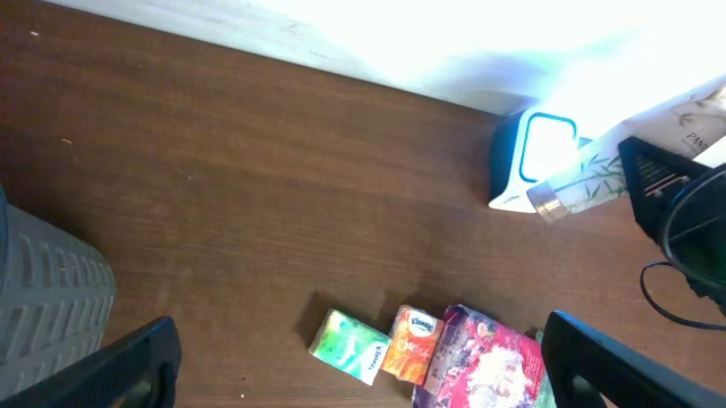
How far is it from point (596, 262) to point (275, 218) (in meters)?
0.463

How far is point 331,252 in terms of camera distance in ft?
1.438

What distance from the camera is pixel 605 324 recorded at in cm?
52.0

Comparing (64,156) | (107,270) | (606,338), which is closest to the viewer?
(606,338)

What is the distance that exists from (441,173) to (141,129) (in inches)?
14.47

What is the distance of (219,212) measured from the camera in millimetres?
413

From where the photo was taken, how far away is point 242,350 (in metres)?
0.391

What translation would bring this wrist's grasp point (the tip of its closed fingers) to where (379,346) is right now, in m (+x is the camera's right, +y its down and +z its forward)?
(0.017, 0.120, 0.305)

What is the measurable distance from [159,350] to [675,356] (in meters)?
0.712

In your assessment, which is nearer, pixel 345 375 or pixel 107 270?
pixel 107 270

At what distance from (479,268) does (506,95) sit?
0.234m

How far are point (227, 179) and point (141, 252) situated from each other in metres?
0.117

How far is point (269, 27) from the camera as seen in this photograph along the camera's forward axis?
0.414m

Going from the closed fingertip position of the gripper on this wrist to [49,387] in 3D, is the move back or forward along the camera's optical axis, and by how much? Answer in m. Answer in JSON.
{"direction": "back", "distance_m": 0.032}

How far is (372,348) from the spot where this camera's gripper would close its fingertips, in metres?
0.326

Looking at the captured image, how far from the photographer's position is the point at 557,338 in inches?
3.43

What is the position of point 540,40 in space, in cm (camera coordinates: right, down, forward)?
(18.7, -17.5, 38.8)

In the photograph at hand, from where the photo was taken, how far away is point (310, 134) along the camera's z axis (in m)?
0.460

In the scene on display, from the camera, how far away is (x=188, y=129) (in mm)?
422

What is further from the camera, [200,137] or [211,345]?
[200,137]

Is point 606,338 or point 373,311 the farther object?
point 373,311

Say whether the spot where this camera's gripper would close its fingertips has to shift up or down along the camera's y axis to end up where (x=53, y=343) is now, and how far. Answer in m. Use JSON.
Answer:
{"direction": "down", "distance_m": 0.053}

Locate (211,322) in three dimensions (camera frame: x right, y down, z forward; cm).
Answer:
(-16.2, 12.5, 38.9)

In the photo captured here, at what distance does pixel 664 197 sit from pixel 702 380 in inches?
17.49

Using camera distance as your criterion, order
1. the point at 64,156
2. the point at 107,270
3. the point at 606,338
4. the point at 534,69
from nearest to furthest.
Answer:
the point at 606,338
the point at 107,270
the point at 64,156
the point at 534,69

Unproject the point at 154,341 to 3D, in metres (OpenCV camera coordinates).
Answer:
(-0.049, 0.032, 0.086)

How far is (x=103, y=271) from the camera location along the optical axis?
33.9 centimetres
